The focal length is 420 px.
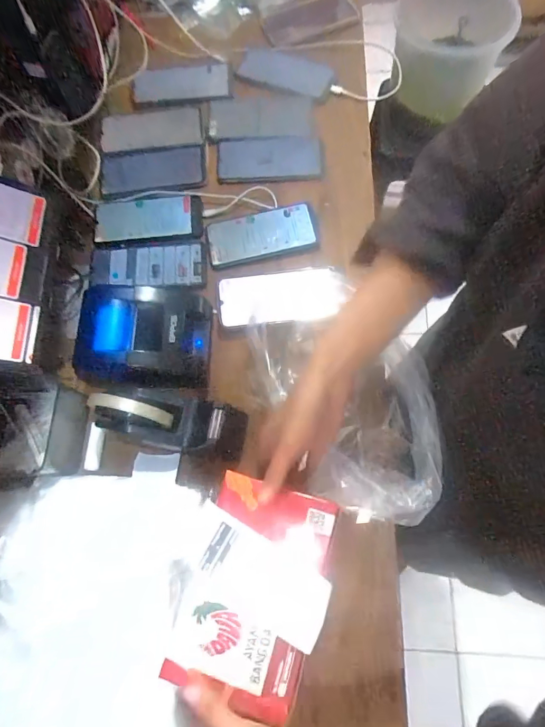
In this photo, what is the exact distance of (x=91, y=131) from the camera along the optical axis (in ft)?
2.209

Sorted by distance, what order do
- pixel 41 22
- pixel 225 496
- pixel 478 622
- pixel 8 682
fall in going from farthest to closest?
pixel 478 622, pixel 41 22, pixel 8 682, pixel 225 496

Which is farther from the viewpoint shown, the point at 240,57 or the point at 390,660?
the point at 240,57

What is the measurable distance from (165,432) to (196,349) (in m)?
0.112

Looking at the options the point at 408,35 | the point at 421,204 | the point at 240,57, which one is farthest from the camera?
the point at 408,35

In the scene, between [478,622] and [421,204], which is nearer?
[421,204]

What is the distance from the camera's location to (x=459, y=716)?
1010mm

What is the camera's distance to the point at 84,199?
652 millimetres

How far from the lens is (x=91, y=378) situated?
0.517 metres

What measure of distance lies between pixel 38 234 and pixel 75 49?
0.355m

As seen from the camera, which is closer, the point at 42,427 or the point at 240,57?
the point at 42,427

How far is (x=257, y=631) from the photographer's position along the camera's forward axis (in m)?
0.355

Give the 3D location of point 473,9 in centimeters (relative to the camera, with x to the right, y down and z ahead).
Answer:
(48.1, -84.6, 101.3)

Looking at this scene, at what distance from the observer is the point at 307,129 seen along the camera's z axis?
714 millimetres

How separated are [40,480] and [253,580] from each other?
288mm

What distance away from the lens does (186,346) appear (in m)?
0.527

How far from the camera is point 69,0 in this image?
64.8 cm

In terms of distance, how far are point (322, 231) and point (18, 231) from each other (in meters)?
0.400

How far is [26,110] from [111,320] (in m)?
0.369

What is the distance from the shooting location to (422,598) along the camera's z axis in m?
1.195

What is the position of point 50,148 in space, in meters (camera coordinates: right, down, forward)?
(-0.331, -0.321, 0.633)

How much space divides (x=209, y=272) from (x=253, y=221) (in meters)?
0.103

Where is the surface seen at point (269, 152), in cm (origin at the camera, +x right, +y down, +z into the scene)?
(-0.5, -33.6, 67.8)
